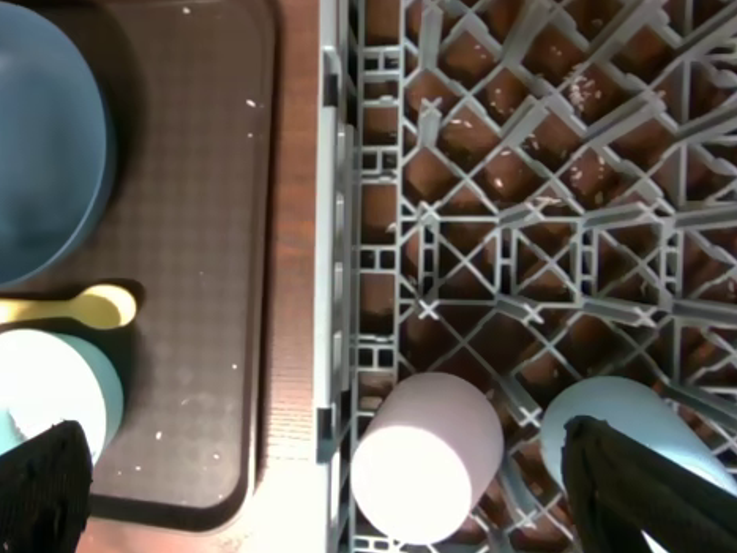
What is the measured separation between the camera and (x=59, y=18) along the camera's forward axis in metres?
0.374

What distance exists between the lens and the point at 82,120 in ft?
1.219

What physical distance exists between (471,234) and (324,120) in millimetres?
135

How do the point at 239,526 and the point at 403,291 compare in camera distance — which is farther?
the point at 239,526

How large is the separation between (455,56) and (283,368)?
0.817ft

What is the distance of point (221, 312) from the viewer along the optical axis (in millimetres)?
371

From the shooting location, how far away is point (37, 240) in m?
0.376

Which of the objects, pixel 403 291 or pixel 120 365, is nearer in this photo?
pixel 403 291

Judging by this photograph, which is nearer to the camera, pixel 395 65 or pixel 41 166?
pixel 395 65

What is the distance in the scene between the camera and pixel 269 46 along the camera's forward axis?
358 mm

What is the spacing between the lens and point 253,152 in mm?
367

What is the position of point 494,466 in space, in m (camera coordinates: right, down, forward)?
(0.067, 0.102, 0.283)

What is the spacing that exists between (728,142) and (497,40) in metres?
0.153

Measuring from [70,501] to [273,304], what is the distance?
28.5cm

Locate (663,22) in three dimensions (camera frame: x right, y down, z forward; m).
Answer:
(0.179, -0.155, 0.330)

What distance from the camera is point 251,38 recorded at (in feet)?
1.197

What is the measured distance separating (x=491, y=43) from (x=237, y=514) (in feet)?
1.201

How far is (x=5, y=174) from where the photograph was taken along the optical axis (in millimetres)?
379

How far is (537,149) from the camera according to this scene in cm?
35.0

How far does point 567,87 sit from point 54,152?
0.374 m

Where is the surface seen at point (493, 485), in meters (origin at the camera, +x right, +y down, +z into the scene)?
(0.083, 0.141, 0.354)
